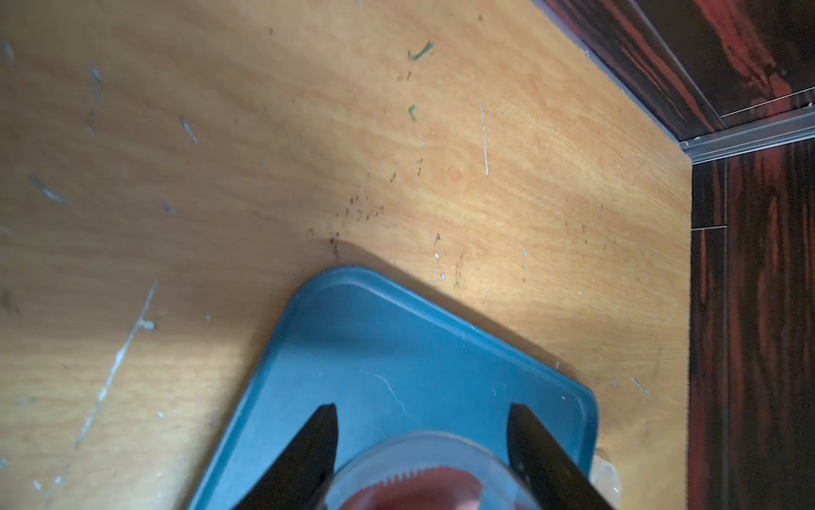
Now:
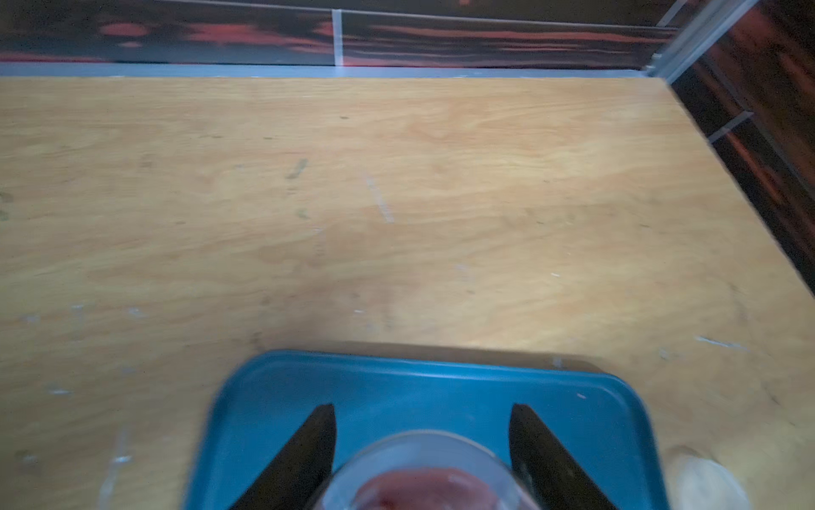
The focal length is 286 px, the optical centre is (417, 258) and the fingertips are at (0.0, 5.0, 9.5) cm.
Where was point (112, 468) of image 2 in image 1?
[132, 332]
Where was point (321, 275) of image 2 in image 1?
[414, 198]
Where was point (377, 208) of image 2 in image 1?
[481, 151]
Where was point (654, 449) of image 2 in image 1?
[592, 449]
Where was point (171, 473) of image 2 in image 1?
[210, 360]
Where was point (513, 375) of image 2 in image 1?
[530, 365]
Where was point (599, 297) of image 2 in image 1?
[596, 324]
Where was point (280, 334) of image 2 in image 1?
[359, 246]
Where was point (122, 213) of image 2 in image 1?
out of view
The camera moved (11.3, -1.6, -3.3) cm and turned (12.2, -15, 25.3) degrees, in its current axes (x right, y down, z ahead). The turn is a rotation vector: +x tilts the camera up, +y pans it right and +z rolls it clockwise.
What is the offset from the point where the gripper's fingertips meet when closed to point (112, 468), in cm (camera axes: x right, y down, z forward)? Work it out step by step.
Same point in image 1: (132, 332)
Lens distortion: small
With the camera's turn undone = (132, 332) rotated by (-12.2, 15, -25.3) degrees = (292, 475)
Shift in x = 292 - 112 = 180 px
Pixels from centre = 292 - 417 = -125 px
Depth = (focal length * move right - pixels from centre * move ahead) / shift = (286 * 11.3 - (-125) * (-3.3)) / 180 = (3231.8 - 412.5) / 180 = 2819.3 / 180 = 15.7 cm
Right of the camera: about -16.8 cm
Down from the camera: about 10.8 cm
Offset = (right, down, depth) - fingertips = (-16.8, 10.8, 15.7) - (0.0, 5.0, 9.5) = (-16.8, 5.8, 6.2) cm
Is that point where the fingertips would close? no
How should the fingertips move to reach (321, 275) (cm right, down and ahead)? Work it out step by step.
Same point in image 1: (414, 198)
Lens distortion: small
With the camera's turn undone = (414, 198) rotated by (-12.2, 15, -25.3) degrees = (475, 248)
Shift in x = 475 - 321 = 154 px
Pixels from centre = 475 - 417 = 58 px
Depth = (focal length * move right - pixels from centre * move ahead) / shift = (286 * 11.3 - 58 * (-3.3)) / 154 = (3231.8 - (-191.4)) / 154 = 3423.2 / 154 = 22.2 cm
Right of the camera = (x - centre x) * depth / focal length = (321 - 417) * 22.2 / 286 = -7.5 cm
Down from the camera = (y - centre y) * depth / focal length = (275 - 258) * 22.2 / 286 = 1.3 cm
Offset = (right, down, depth) - fingertips = (-7.5, 1.3, 22.2) - (0.0, 5.0, 9.5) = (-7.5, -3.7, 12.7) cm
Is that point where the fingertips would close? no
